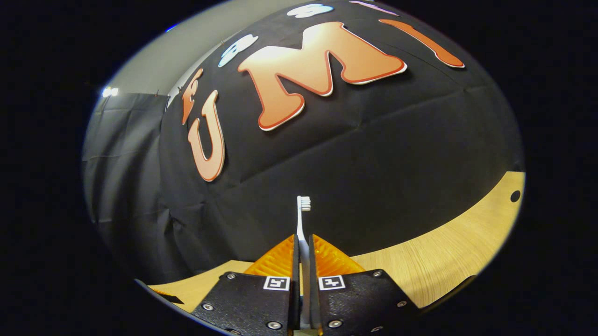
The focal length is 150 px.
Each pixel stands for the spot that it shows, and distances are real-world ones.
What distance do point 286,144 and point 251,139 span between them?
3.93 inches

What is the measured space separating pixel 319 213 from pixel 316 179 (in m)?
0.08

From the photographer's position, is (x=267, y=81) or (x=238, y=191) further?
(x=238, y=191)

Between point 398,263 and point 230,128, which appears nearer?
point 398,263

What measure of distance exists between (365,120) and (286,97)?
0.17 m

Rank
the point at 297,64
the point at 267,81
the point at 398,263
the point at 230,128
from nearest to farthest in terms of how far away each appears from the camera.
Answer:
the point at 398,263, the point at 297,64, the point at 267,81, the point at 230,128

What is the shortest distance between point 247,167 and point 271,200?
111mm

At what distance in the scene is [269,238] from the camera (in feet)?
1.22

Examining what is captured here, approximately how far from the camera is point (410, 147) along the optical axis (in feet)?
0.68

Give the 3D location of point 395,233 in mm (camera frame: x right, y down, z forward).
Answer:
(199, 147, 244)

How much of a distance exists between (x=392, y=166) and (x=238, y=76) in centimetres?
48.1

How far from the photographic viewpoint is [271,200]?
13.57 inches

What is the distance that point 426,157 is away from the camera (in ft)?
0.65

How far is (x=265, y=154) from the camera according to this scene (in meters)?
0.33

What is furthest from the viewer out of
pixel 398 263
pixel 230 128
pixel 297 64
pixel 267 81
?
pixel 230 128

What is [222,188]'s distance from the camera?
41.8 cm

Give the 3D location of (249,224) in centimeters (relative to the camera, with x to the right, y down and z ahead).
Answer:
(-14.7, 17.0, 38.9)

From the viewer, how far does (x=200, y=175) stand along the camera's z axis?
1.570 feet

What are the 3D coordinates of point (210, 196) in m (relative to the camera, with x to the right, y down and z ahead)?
(-0.325, 0.100, 0.461)

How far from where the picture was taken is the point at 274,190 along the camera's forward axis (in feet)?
1.10

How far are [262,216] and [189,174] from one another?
439 mm

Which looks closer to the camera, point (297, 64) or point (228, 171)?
point (297, 64)

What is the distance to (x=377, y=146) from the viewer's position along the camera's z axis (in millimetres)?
234
